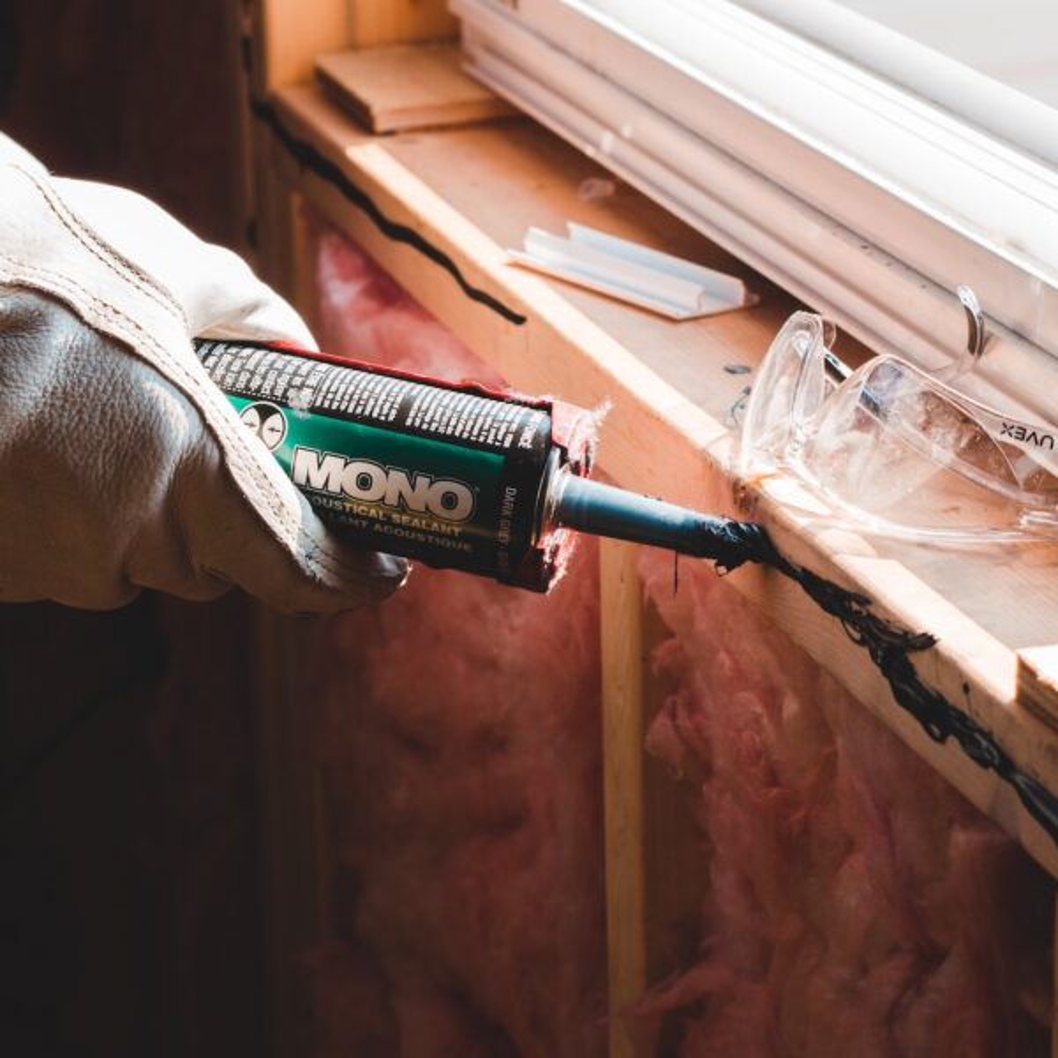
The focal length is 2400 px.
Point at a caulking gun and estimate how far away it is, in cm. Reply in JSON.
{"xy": [450, 468], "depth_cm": 72.1}
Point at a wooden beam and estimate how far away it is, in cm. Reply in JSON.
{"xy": [621, 780], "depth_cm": 87.5}
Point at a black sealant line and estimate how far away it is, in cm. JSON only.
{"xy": [374, 208], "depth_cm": 97.1}
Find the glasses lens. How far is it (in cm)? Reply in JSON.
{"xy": [910, 455], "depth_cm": 73.2}
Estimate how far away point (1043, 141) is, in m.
0.744
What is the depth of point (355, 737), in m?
1.076
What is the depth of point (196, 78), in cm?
122.8
